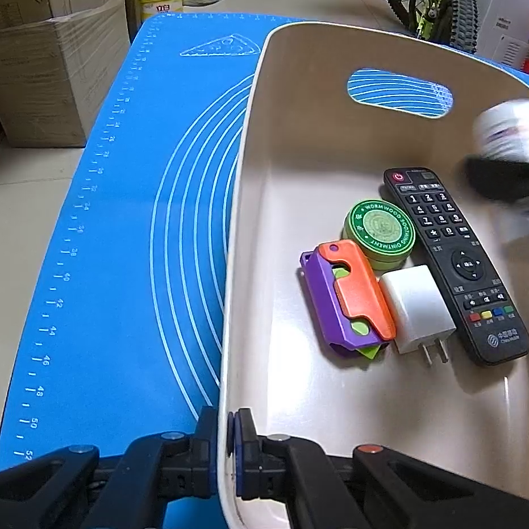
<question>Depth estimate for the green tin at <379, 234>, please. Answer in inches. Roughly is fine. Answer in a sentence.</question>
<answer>Measured from the camera, the green tin at <379, 234> is 10 inches away.</answer>
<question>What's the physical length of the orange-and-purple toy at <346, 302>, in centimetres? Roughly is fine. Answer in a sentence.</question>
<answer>The length of the orange-and-purple toy at <346, 302> is about 7 centimetres.</answer>
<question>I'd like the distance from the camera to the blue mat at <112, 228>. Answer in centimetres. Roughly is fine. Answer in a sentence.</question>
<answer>The distance between the lens and the blue mat at <112, 228> is 28 centimetres.</answer>
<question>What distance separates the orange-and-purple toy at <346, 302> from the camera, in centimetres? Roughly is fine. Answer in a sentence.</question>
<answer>From the lens, the orange-and-purple toy at <346, 302> is about 23 centimetres away.</answer>
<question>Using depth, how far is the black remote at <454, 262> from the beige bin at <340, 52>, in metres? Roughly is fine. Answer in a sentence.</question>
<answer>The distance separating the black remote at <454, 262> and the beige bin at <340, 52> is roughly 0.16 metres.</answer>
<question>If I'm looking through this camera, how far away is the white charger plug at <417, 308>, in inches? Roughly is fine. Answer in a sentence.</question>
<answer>The distance between the lens and the white charger plug at <417, 308> is 9 inches.</answer>
